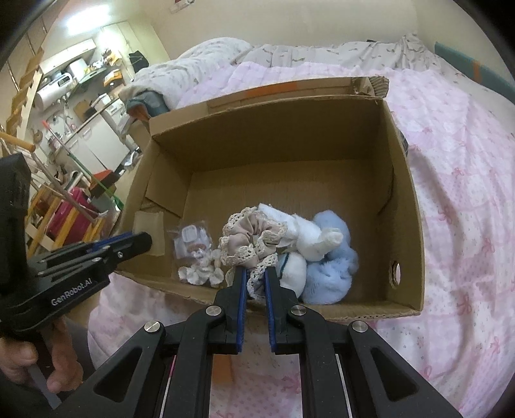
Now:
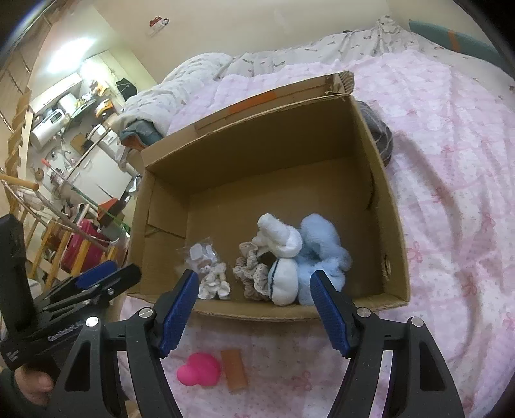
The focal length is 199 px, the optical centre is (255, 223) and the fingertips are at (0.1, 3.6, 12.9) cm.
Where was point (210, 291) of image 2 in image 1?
[201, 276]
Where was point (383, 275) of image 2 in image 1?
[388, 282]
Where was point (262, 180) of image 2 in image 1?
[272, 169]
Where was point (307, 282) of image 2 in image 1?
[315, 280]
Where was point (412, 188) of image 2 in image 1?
[420, 202]
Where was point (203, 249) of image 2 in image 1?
[197, 232]
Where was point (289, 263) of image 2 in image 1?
[300, 258]
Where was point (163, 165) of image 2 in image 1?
[170, 137]
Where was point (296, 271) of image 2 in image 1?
[305, 268]
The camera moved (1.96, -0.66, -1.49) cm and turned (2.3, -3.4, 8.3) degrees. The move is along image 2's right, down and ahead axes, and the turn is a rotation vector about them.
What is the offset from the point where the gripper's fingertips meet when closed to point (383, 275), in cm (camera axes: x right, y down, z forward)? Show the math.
Same point in image 1: (388, 282)
Lens distortion: too large to triangulate
Depth by eye ≈ 15.7 cm
Right of the camera ≈ 12.2 cm
Down from the camera ≈ 5.0 cm
Offset = (right, down, depth) - fingertips = (12.2, 5.0, 15.7) - (0.1, 3.6, 12.9) = (12.1, 1.4, 2.8) cm
If I closed now, would that point be between the fingertips? no
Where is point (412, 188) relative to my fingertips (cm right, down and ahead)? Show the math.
Same point in image 1: (420, 202)
Lens distortion: too large to triangulate
Depth by eye ≈ 20.3 cm
Right of the camera ≈ 21.1 cm
Down from the camera ≈ -4.6 cm
Offset = (right, down, depth) - fingertips = (21.1, -4.6, 20.3) - (0.1, 3.6, 12.9) = (21.0, -8.2, 7.4) cm
If I closed now, would that point be between the fingertips? no
